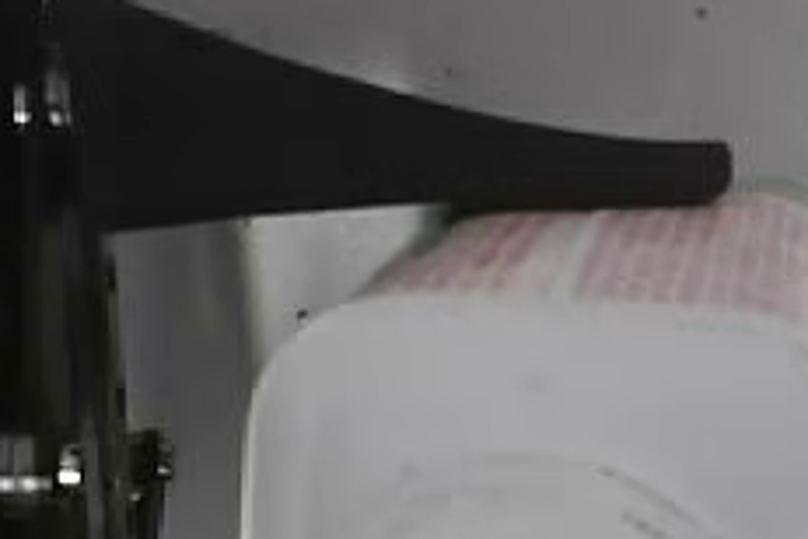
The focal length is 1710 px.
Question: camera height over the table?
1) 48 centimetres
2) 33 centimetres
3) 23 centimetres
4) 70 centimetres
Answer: 3

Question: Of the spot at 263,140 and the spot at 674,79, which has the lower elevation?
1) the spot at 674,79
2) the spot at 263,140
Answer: 1

